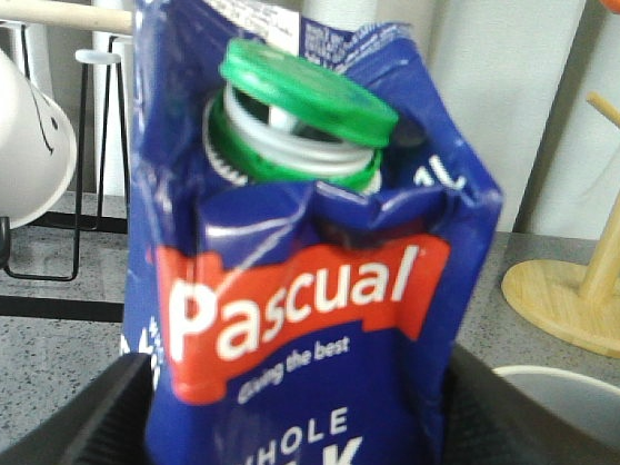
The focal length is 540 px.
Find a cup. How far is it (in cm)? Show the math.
Pixel: (11, 147)
Edge pixels: (11, 61), (11, 227)
Span in pixels = 227 - 61 = 166 px
Physical span ~ 8.6 cm
Depth = focal length * physical span / span in pixels = 540 * 8.6 / 166 = 28.0 cm
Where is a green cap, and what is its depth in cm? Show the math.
Pixel: (283, 80)
Edge pixels: (226, 57), (392, 129)
Span in pixels = sqrt((392 - 226)**2 + (129 - 57)**2) = 181 px
Physical span ~ 2.7 cm
Depth = focal length * physical span / span in pixels = 540 * 2.7 / 181 = 8.1 cm
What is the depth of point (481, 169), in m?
0.08
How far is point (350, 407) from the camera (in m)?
0.09
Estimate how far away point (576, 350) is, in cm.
39.4
